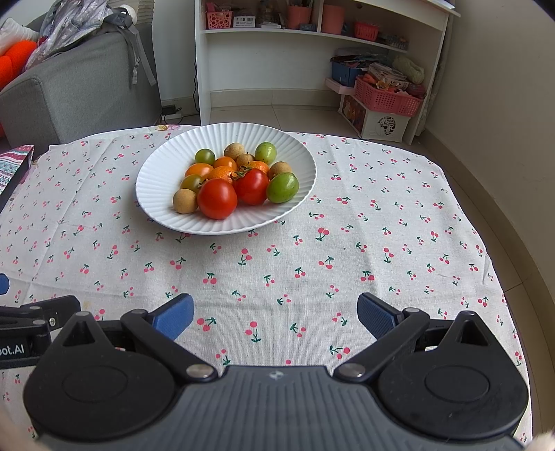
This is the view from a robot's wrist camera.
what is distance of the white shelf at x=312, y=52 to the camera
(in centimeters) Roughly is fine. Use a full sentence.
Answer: The camera is separated from the white shelf at x=312, y=52 by 107 centimeters.
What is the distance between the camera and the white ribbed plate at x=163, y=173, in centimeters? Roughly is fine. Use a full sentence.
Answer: The distance from the camera to the white ribbed plate at x=163, y=173 is 29 centimeters.
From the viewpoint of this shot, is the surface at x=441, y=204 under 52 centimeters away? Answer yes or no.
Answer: Yes.
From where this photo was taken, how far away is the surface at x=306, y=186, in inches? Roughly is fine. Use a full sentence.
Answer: Relative to the camera, the surface at x=306, y=186 sits at a depth of 11 inches.
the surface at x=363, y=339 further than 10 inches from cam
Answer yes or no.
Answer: No.
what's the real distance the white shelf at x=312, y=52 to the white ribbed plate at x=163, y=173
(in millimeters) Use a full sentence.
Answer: The distance of the white shelf at x=312, y=52 from the white ribbed plate at x=163, y=173 is about 1199 millimeters.
